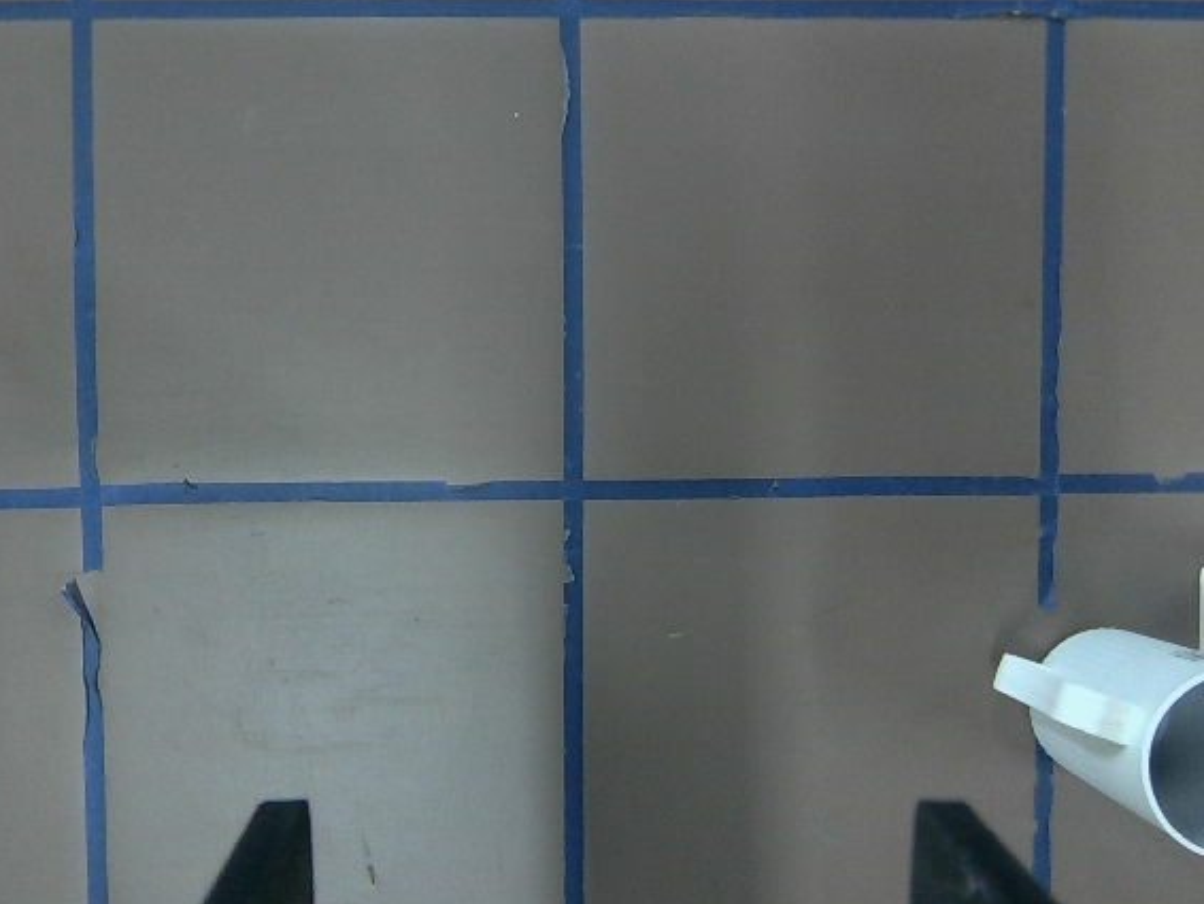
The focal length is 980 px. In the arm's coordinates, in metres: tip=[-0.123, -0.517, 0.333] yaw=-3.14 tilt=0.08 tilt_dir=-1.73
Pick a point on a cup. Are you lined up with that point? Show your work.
Cup: pixel (1115, 696)
Spot straight below the gripper: (546, 570)
Gap right in the picture ~ 0.243 m
Gap up in the picture ~ -0.047 m
Picture right, in the arm's axes = (cos(yaw), sin(yaw)) = (cos(-3.14), sin(-3.14)) = (-1.000, -0.002)
Picture up, in the arm's axes = (-sin(yaw), cos(yaw)) = (0.002, -1.000)
Move = gap right * picture right + gap up * picture up = 0.243 * (-1.000, -0.002) + (-0.047) * (0.002, -1.000) = (-0.243, 0.047) m
Goal = tip + move = (-0.123, -0.517) + (-0.243, 0.047) = (-0.366, -0.470) m
Distance to move = sqrt((-0.243)**2 + 0.047**2) = 0.248 m
Lined up (within 0.02 m)? 0.248 >= 0.02, so no
